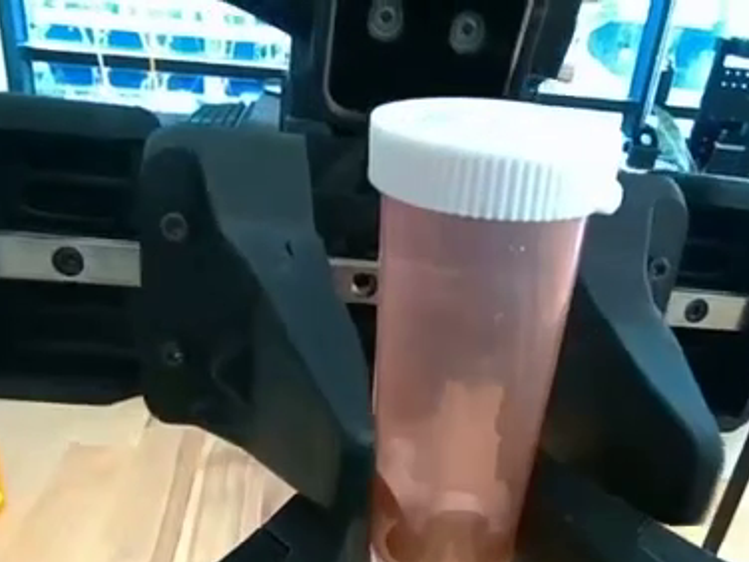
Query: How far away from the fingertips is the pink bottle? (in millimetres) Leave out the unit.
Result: 56
